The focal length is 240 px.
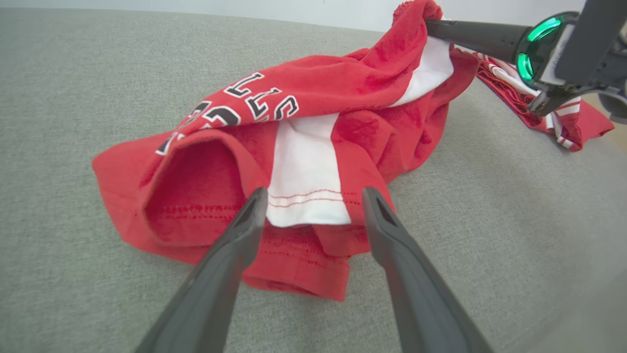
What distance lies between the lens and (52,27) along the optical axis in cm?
22.0

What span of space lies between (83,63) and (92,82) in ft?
0.106

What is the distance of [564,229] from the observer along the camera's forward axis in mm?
210

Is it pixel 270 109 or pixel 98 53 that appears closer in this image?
pixel 270 109

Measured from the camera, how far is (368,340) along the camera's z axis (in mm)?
126

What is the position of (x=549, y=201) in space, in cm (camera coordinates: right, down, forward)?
(23.6, 3.2, 22.5)

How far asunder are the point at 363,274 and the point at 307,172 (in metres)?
0.074

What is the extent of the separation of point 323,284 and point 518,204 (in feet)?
0.669

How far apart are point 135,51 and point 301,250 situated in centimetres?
23.3

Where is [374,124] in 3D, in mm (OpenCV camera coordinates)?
(36, -26, 137)

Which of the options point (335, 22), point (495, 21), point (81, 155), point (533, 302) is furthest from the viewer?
point (495, 21)

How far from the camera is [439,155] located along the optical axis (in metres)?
0.213

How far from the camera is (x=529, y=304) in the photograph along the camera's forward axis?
0.538 feet

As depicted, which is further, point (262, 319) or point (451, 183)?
point (451, 183)

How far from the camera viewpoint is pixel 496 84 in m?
0.337

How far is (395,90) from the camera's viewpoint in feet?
0.533

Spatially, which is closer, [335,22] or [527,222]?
[527,222]

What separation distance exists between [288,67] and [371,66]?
0.073 metres

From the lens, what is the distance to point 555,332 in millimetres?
159

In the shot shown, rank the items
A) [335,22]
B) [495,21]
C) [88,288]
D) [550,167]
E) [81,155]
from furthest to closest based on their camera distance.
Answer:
1. [495,21]
2. [335,22]
3. [550,167]
4. [81,155]
5. [88,288]

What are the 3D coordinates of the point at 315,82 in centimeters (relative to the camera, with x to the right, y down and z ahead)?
(0.2, -5.2, 14.2)

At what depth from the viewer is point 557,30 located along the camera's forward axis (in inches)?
4.97
